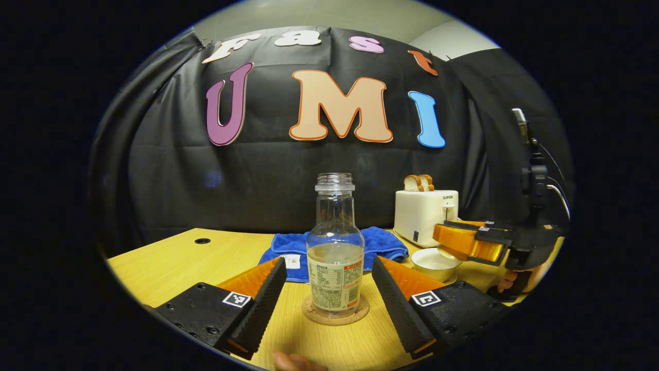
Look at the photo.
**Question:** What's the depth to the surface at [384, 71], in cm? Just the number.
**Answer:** 46.2

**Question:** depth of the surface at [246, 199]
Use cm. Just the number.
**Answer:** 45.6

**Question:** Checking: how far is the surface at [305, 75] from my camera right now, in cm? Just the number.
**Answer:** 41.8

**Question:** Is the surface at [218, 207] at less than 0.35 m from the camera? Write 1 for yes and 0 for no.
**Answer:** 0

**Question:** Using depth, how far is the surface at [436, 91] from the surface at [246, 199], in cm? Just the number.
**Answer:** 85.9

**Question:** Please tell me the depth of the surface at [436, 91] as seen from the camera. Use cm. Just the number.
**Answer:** 46.3

